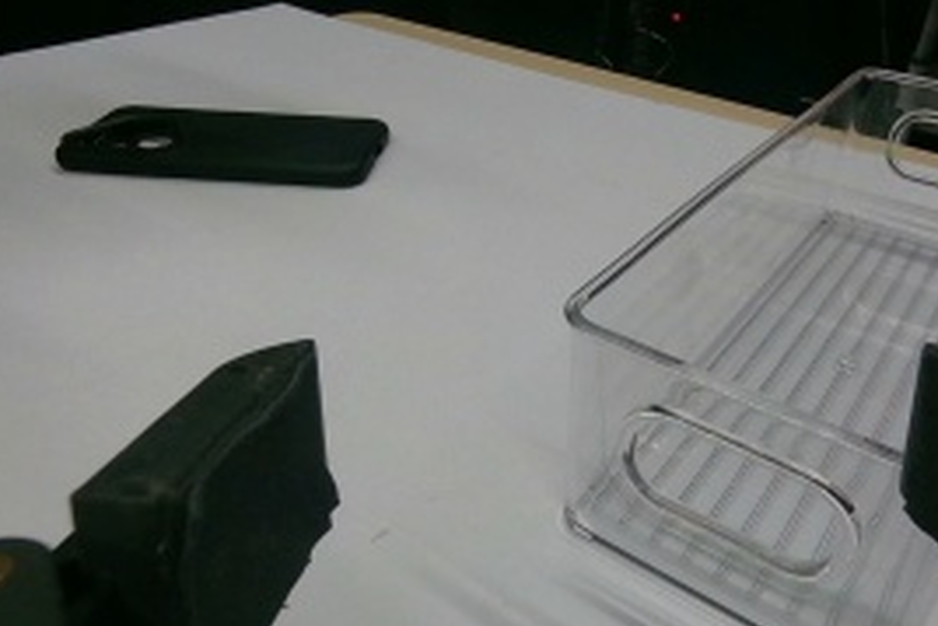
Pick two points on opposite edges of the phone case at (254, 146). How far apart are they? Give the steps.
True size ≈ 16.6 cm
Opposite edges: (65, 136), (376, 154)
Size in pixels = sqrt((376 - 65)^2 + (154 - 136)^2) = 312 px
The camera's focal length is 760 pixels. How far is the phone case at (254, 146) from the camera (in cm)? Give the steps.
Depth = focal length * true size / size in pixels = 760 * 16.6 / 312 = 40.4 cm
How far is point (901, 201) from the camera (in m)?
0.38
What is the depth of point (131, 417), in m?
0.25
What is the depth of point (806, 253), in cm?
35.2
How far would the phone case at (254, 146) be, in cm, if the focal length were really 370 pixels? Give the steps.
Depth = focal length * true size / size in pixels = 370 * 16.6 / 312 = 19.7 cm
